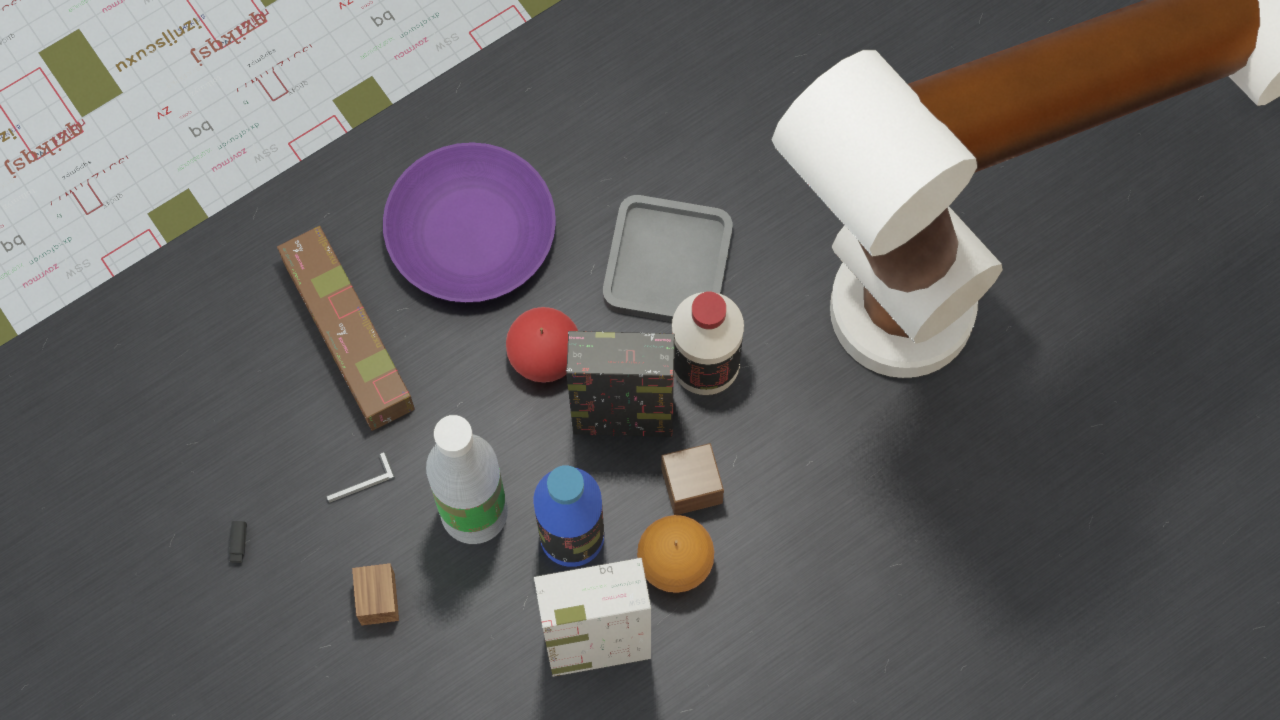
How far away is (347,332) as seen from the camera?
81.03 inches

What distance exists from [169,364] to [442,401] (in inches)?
9.97

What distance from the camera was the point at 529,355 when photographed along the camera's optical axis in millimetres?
2032

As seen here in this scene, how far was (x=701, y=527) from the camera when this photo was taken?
6.524 feet

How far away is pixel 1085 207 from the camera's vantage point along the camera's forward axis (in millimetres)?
2137

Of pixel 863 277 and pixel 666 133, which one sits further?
pixel 666 133

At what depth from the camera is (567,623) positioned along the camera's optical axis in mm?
1814

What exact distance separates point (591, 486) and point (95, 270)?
1097 mm

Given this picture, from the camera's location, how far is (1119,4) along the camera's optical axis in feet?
7.243

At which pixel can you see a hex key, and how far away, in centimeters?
[366, 483], 204.5 centimeters

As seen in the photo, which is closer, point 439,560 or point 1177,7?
point 1177,7

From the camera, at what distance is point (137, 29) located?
2900mm

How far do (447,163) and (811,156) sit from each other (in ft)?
1.972

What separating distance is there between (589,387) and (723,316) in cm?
13.0

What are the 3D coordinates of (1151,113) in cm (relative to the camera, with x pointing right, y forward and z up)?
(48.5, 216.9, 23.4)

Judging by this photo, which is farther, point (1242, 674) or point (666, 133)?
point (666, 133)

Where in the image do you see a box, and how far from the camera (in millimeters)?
(346,328), 2059 millimeters

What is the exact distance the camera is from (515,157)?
6.976ft

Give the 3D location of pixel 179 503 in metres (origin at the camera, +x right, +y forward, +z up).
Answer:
(-0.412, 2.046, -0.128)
